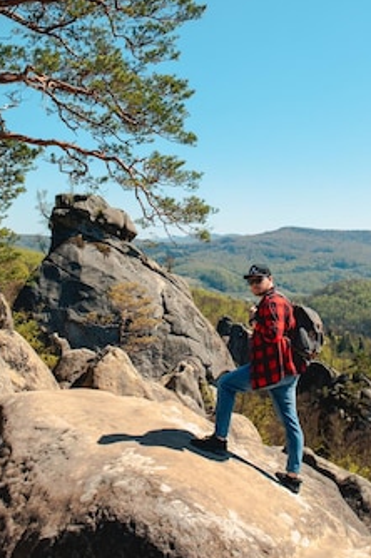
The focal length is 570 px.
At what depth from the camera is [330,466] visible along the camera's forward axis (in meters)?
18.8

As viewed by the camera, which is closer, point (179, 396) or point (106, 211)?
point (179, 396)

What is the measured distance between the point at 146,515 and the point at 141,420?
215cm

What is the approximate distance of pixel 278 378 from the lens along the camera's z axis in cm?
669

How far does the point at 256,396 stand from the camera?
2006 inches

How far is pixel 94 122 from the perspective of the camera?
47.9 ft

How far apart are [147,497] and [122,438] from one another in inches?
48.3

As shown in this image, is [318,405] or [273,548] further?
[318,405]

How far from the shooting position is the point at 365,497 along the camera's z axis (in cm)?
1651

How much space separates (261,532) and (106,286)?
32794 mm

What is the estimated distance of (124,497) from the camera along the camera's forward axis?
5448 mm

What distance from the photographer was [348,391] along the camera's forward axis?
177ft

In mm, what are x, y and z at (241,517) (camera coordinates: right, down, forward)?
(511, 2183, 5768)

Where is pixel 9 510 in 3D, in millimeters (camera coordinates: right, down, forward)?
(-1719, 2201, 5866)

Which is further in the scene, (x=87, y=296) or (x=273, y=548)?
(x=87, y=296)

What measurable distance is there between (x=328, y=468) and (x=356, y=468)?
2357 centimetres

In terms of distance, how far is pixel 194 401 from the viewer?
79.4ft

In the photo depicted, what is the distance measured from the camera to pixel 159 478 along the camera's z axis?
18.8 ft

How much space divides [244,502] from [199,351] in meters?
33.4

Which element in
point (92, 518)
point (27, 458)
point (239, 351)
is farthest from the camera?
point (239, 351)

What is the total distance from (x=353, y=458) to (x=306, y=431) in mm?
7531

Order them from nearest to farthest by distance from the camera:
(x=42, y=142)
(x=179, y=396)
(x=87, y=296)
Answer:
(x=42, y=142) → (x=179, y=396) → (x=87, y=296)

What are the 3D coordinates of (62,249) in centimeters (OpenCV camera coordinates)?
(-838, -207, 3854)
